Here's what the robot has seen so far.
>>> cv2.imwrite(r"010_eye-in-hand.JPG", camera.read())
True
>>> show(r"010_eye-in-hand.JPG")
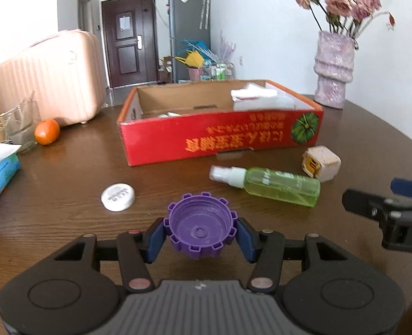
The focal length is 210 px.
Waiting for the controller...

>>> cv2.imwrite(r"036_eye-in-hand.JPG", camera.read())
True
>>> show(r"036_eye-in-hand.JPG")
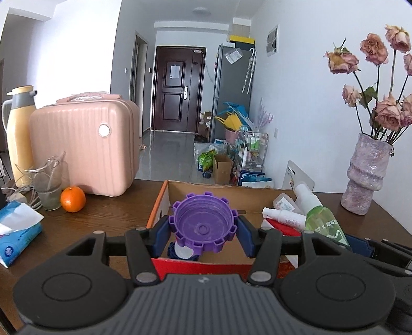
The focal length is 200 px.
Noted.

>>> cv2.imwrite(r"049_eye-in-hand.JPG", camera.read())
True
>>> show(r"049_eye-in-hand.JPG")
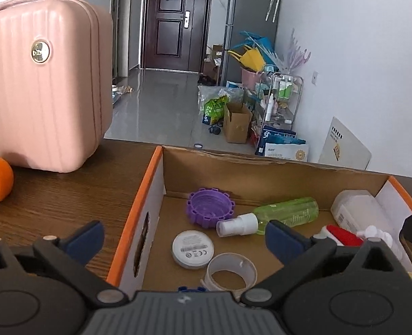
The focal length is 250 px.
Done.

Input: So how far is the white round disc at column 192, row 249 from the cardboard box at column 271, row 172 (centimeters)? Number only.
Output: 13.1
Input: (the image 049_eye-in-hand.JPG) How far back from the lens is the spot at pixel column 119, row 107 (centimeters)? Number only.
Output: 261.1
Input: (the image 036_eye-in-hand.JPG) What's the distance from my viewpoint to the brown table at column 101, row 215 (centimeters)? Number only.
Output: 38.6
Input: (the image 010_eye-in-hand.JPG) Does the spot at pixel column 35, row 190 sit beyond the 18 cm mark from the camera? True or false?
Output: true
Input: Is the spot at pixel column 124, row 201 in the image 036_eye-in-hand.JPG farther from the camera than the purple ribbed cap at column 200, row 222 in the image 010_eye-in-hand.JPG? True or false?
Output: true
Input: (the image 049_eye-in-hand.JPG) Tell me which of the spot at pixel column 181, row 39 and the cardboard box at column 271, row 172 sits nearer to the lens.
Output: cardboard box at column 271, row 172
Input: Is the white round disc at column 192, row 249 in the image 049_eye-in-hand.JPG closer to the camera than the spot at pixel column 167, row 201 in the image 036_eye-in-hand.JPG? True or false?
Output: true
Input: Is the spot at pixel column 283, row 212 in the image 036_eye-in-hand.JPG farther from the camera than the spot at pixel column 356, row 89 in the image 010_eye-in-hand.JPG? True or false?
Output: false
